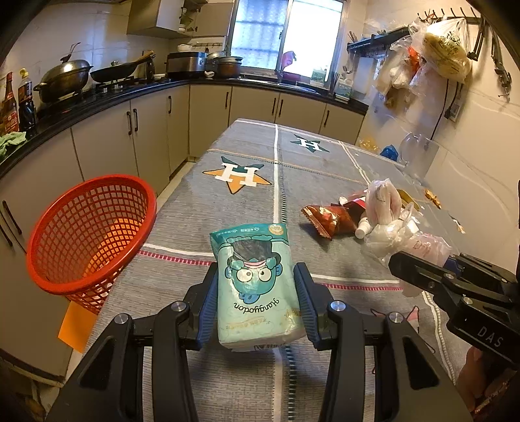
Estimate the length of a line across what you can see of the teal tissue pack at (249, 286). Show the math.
Actual size ≈ 4.1 cm
Edge pixels: (217, 291), (294, 281)
Size in pixels = √((294 - 217)² + (291 - 281)²) = 78 px
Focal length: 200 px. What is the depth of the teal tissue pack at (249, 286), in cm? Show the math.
Depth = focal length × actual size / size in pixels = 200 × 4.1 / 78 = 10.5 cm
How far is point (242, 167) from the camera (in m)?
0.327
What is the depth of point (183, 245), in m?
0.184
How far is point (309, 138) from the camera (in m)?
0.522
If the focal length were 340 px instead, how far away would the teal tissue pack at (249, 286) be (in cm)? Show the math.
Depth = focal length × actual size / size in pixels = 340 × 4.1 / 78 = 17.9 cm
